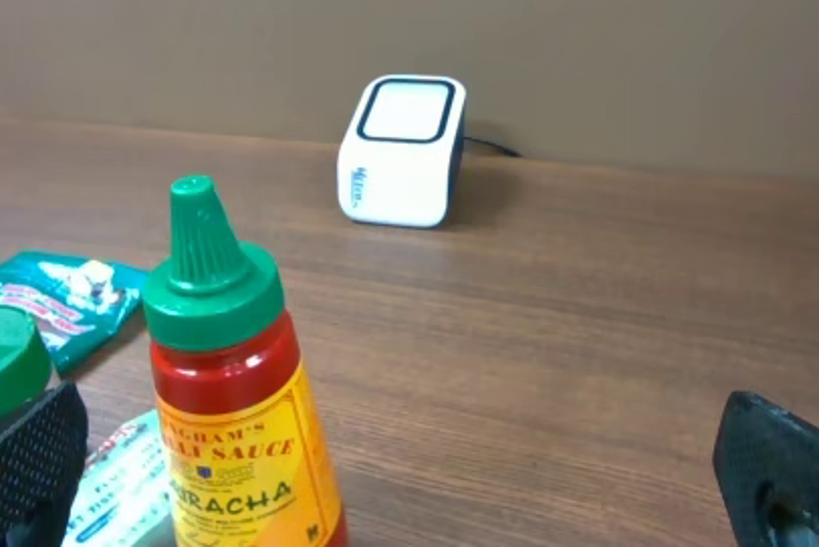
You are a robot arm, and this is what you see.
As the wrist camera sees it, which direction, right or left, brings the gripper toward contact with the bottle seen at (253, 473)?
Left
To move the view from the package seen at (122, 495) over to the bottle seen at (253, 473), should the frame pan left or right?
Right
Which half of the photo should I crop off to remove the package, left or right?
Left
